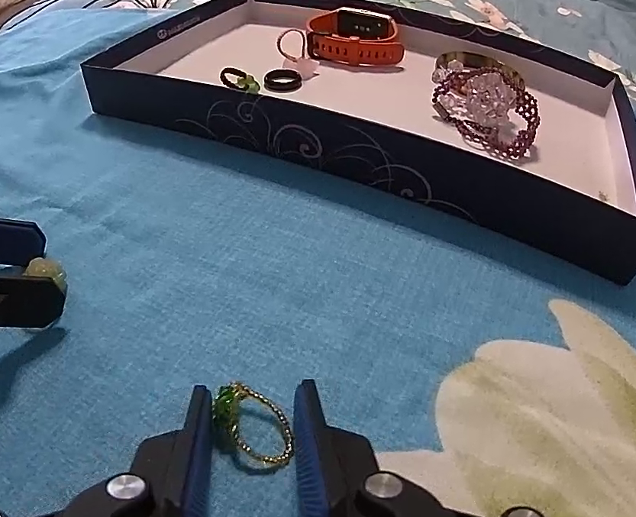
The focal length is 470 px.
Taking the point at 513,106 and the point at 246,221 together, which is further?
the point at 513,106

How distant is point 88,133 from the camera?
23.2 centimetres

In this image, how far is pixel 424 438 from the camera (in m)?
0.123

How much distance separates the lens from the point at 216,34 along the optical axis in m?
0.329

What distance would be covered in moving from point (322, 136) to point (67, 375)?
0.444 ft

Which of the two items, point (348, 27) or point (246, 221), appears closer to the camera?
point (246, 221)

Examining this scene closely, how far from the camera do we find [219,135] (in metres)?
0.218

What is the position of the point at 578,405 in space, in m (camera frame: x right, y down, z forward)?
(0.086, 0.045, 0.130)

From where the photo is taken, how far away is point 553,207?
0.163 meters

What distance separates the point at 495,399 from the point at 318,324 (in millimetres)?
61

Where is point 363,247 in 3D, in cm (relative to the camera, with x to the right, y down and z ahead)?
(1.7, -0.4, 17.4)

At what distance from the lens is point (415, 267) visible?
0.553 ft

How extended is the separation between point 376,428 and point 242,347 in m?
0.048

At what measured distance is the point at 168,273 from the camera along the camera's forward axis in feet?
0.530

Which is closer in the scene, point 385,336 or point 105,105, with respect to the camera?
point 385,336

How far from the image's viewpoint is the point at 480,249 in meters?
0.177

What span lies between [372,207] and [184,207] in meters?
0.077

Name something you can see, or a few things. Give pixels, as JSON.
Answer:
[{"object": "green ring", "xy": [255, 428]}]
